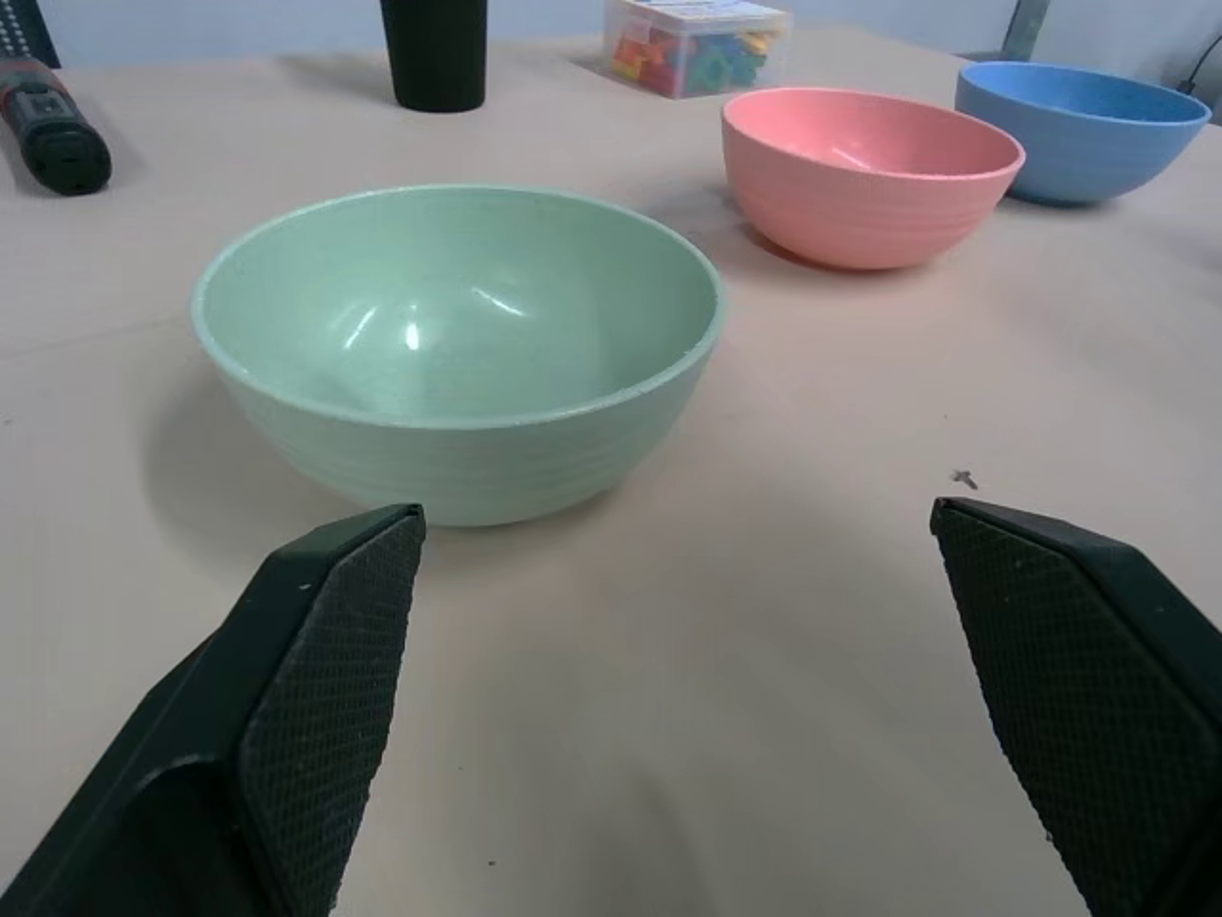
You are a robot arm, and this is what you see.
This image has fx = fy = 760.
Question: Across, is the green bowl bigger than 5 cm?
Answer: yes

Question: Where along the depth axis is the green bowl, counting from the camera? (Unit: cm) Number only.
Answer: 26.5

